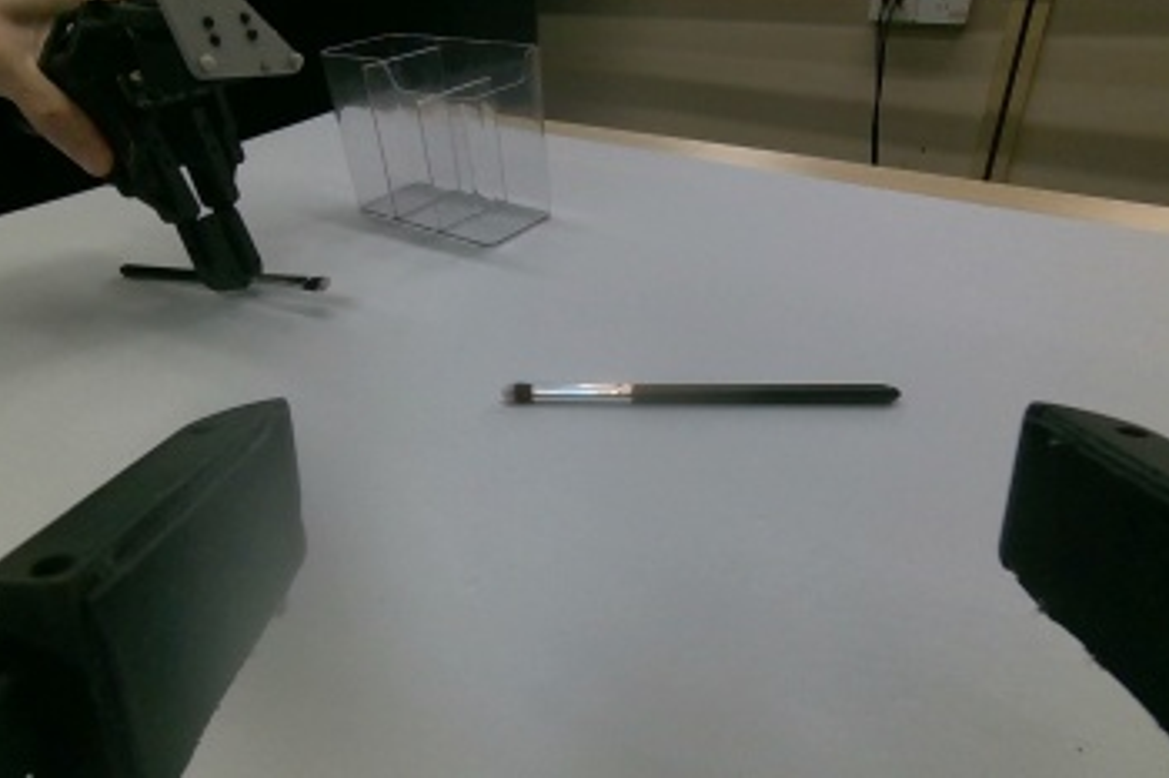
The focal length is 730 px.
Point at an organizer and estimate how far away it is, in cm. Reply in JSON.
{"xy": [435, 95], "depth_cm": 38.3}
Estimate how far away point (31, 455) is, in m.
0.288
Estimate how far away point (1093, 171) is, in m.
1.314
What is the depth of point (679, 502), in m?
0.243
